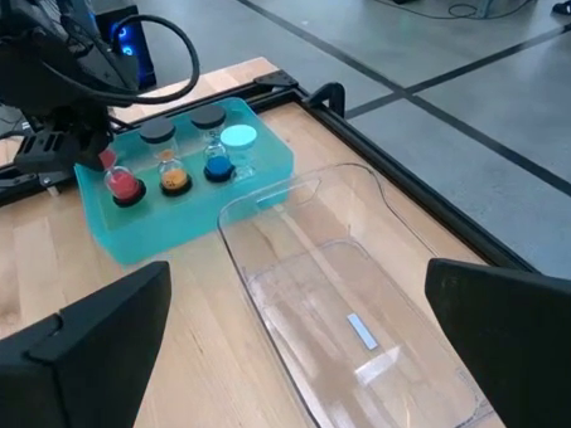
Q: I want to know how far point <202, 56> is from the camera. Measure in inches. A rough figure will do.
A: roughly 109in
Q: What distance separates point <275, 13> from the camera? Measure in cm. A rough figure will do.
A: roughly 323cm
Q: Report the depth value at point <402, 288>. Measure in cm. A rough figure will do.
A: roughly 45cm
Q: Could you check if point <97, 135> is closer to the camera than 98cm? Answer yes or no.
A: yes
